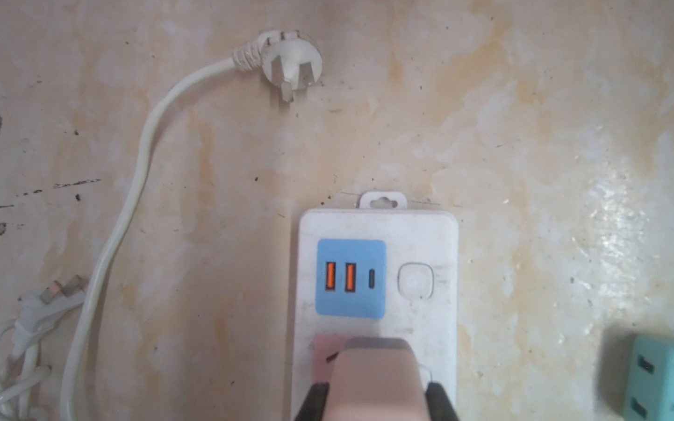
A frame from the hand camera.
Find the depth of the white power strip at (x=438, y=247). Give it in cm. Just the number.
13.6
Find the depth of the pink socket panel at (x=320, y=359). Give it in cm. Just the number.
14.9
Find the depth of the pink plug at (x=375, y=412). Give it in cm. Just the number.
7.0
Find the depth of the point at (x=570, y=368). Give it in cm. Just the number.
13.9
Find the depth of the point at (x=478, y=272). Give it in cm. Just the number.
15.7
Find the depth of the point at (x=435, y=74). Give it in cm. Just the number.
17.4
